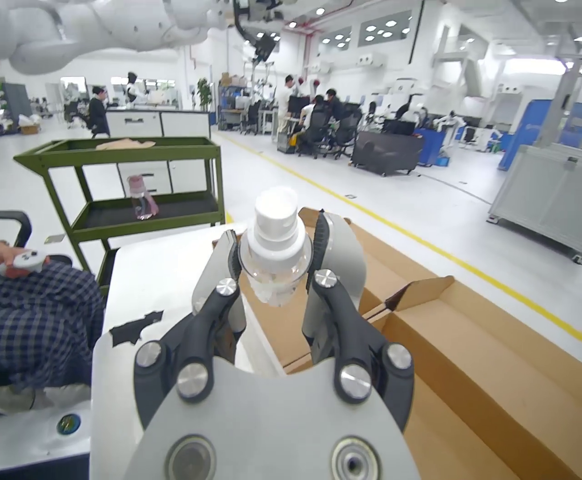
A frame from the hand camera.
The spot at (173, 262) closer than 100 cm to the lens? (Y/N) Y
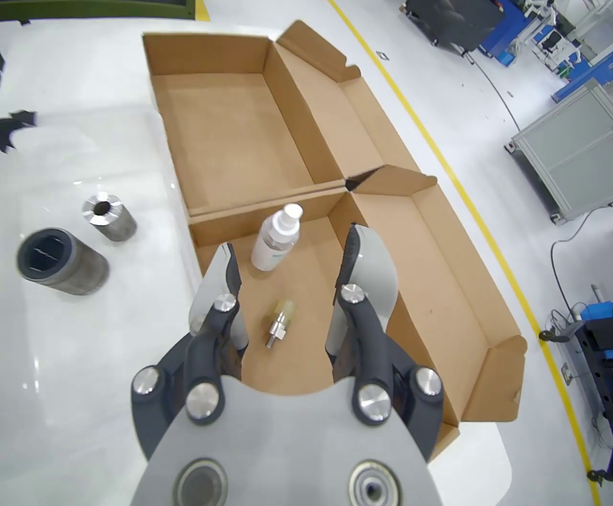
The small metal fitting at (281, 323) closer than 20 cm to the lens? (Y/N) N
